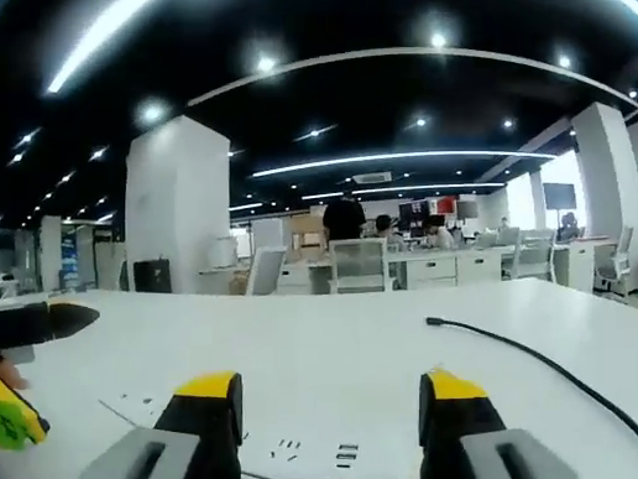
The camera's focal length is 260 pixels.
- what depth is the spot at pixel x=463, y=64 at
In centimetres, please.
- Roughly 229.8 centimetres from the viewpoint.
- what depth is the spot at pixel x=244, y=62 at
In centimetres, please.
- Roughly 234.0 centimetres from the viewpoint.
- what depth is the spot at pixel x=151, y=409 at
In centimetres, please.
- Roughly 17.3 centimetres from the viewpoint.
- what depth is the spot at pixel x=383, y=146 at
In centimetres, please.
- Roughly 486.5 centimetres from the viewpoint.
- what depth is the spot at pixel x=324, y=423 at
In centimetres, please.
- Roughly 17.6 centimetres from the viewpoint.
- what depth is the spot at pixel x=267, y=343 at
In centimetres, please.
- Roughly 38.4 centimetres from the viewpoint.
